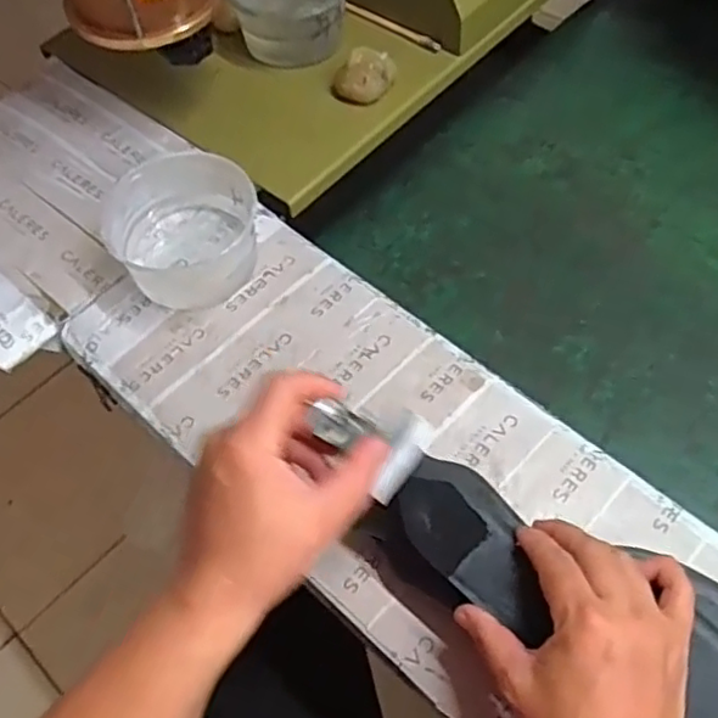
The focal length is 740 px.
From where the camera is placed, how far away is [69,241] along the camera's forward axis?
2.045 feet

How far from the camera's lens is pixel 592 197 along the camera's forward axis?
69.1 cm

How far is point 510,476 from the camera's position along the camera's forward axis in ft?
1.620

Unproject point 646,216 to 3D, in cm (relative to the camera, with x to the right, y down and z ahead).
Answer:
(26.3, -13.1, 67.4)

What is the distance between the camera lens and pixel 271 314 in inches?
22.66

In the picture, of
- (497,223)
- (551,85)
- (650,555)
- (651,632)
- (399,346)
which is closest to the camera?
(651,632)

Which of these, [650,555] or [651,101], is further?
[651,101]

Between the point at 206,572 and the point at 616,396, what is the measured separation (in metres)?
0.370

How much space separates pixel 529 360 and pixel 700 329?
0.141 m

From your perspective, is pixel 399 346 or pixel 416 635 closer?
pixel 416 635

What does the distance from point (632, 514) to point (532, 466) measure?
0.069 meters

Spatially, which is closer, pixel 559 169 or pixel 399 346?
pixel 399 346

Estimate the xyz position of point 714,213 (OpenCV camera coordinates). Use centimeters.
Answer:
(32.5, -13.3, 67.4)

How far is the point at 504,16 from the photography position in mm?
743

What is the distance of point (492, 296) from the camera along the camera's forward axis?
0.647 m

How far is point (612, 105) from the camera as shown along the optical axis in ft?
2.486

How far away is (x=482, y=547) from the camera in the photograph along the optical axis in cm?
41.6

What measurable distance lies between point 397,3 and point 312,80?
113mm

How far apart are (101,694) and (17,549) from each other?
1.205 metres

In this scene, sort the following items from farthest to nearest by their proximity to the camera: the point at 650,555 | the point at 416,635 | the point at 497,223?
the point at 497,223, the point at 416,635, the point at 650,555

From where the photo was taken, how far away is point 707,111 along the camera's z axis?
74.2cm

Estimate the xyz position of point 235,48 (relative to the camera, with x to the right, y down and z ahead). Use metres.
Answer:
(-0.126, -0.317, 0.752)

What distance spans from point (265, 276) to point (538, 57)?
1.531ft
